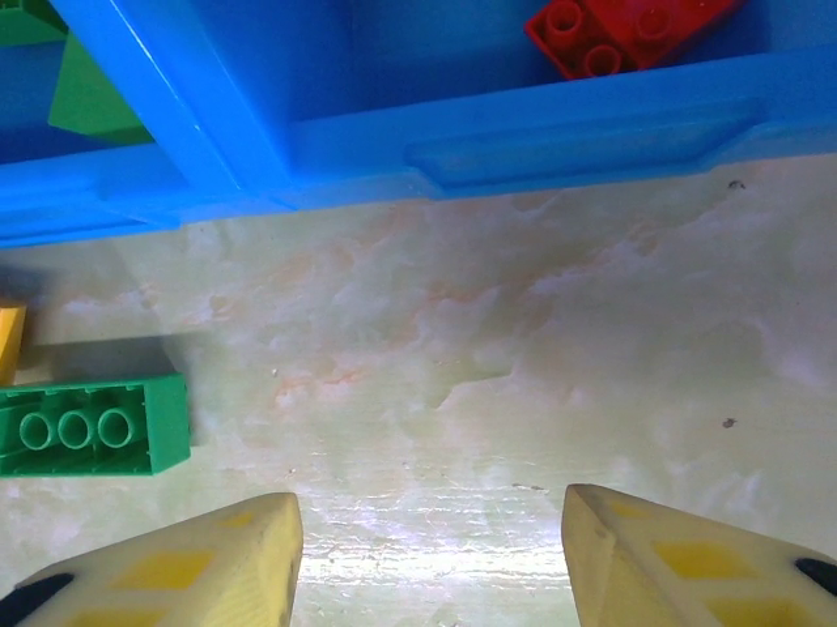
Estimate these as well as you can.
Q: Reading the scene right to left like a line of text, which comes first, the green lego at (120, 427) or the red lego at (591, 38)? Answer in JSON.
A: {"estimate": "the red lego"}
Q: Working left-to-right across the frame, which of the red lego at (591, 38) and the green lego at (120, 427) gets handled last, the red lego at (591, 38) or the green lego at (120, 427)? Answer in JSON.
A: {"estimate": "the red lego"}
